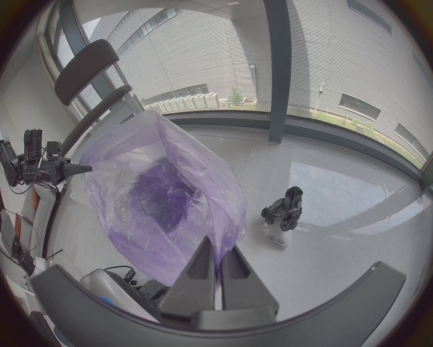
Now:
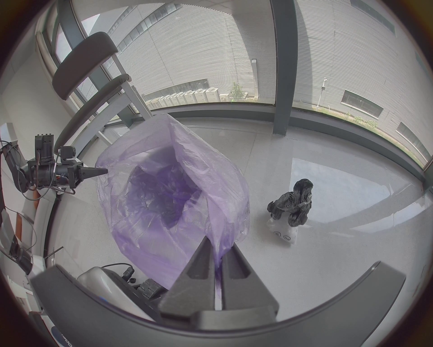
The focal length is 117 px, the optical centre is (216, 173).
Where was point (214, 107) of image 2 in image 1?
[212, 115]
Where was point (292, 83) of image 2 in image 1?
[286, 93]
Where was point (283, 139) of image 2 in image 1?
[278, 147]
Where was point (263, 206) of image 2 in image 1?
[258, 211]
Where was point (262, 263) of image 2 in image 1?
[257, 265]
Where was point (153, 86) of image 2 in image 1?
[154, 93]
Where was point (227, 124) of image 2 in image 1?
[225, 132]
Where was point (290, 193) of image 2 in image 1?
[282, 200]
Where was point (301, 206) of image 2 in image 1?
[291, 212]
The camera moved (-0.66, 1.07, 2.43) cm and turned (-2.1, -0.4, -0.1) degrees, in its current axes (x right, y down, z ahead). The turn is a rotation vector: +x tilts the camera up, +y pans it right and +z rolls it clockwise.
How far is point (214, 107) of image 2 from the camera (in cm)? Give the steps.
In image 1: (212, 115)
Lens distortion: too large to triangulate
Estimated depth ~ 65.6 cm
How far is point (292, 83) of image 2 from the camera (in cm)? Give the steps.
In image 1: (286, 93)
Lens distortion: too large to triangulate
Estimated depth ~ 29.1 cm
